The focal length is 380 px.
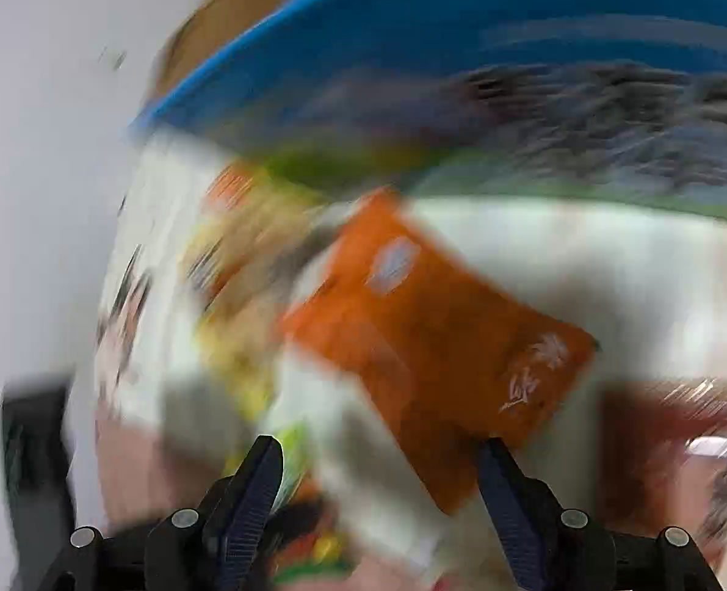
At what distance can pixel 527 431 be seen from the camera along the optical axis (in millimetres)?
110

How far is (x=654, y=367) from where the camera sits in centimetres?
9.0

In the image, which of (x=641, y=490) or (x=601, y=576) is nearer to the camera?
(x=601, y=576)

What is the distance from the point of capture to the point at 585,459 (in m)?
0.097

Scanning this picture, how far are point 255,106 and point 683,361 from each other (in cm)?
15.2

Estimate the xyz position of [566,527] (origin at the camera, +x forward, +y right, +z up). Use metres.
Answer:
(0.061, 0.044, -0.049)

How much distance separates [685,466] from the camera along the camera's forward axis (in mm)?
76

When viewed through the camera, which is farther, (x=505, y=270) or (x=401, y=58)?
(x=505, y=270)

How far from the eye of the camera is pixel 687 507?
71 millimetres

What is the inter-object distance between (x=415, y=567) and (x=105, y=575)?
122 mm

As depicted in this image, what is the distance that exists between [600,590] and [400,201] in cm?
15.8

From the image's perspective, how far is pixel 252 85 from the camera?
8.5 cm

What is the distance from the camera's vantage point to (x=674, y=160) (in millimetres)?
68

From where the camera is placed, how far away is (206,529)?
0.066 m

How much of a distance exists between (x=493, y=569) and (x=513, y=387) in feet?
0.237

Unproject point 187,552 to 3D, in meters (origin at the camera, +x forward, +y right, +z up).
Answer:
(0.059, -0.039, -0.053)
